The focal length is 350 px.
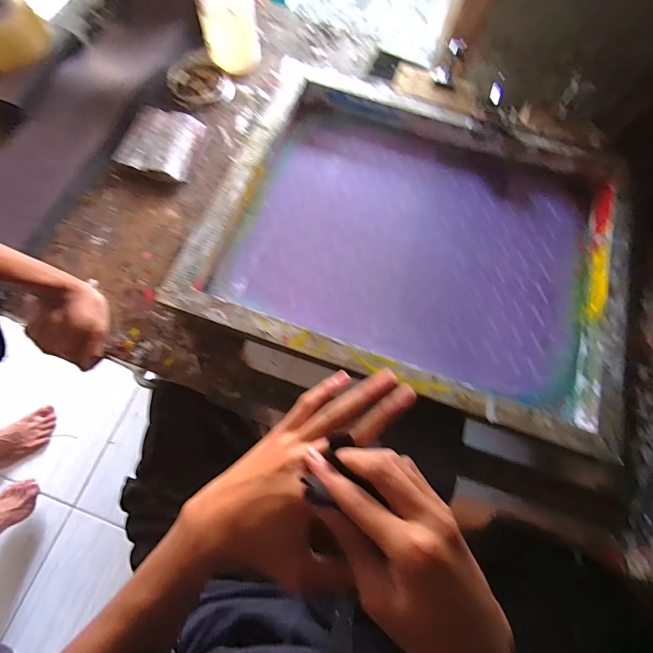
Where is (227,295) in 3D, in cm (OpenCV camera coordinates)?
(-13.1, -4.1, 46.5)

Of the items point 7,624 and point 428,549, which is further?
point 7,624

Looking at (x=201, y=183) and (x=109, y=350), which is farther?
(x=201, y=183)

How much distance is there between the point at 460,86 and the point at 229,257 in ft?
1.441

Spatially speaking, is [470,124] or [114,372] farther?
[114,372]

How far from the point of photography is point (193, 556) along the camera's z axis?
0.838 feet

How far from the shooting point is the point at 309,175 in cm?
52.5

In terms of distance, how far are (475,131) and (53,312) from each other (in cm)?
61.3

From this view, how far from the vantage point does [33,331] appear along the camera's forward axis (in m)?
0.422

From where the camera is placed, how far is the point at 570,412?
0.438m

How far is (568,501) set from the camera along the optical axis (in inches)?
17.77

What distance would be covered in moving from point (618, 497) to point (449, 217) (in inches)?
15.30

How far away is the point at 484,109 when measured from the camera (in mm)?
505

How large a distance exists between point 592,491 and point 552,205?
377mm

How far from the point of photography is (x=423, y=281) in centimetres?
48.5

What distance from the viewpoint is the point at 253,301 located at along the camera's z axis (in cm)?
46.8

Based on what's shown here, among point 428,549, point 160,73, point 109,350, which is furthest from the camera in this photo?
point 160,73

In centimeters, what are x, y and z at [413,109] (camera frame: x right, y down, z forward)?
(13.1, -33.0, 52.7)

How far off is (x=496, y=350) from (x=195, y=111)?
58.1 cm

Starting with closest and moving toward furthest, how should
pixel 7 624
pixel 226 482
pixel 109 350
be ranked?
pixel 226 482
pixel 109 350
pixel 7 624

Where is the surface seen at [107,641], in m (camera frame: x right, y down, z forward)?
(-0.162, 0.231, 0.267)

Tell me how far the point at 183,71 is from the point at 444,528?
723 millimetres

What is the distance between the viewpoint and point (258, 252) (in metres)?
0.486
